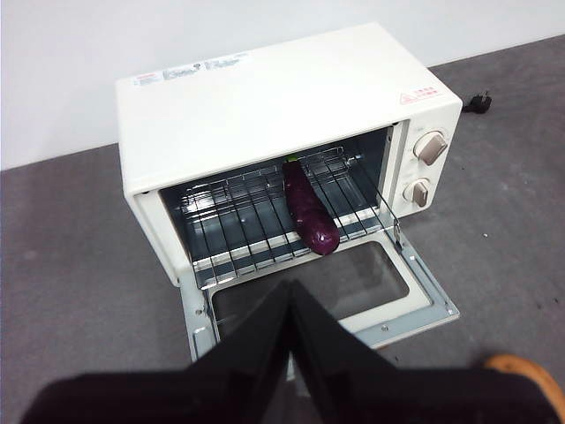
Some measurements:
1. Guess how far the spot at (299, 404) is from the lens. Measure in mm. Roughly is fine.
Around 435mm.
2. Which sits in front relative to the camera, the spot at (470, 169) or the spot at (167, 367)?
The spot at (167, 367).
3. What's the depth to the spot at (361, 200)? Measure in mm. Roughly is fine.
Around 573mm.
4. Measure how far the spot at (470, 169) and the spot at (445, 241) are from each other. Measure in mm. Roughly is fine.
Around 160mm.
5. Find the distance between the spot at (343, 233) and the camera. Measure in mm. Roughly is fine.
Around 531mm.
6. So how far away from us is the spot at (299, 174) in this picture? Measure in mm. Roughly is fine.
Around 511mm.
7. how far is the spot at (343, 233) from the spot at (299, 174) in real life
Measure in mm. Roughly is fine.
Around 99mm.
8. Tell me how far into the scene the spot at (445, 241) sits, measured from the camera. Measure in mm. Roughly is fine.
Around 560mm.
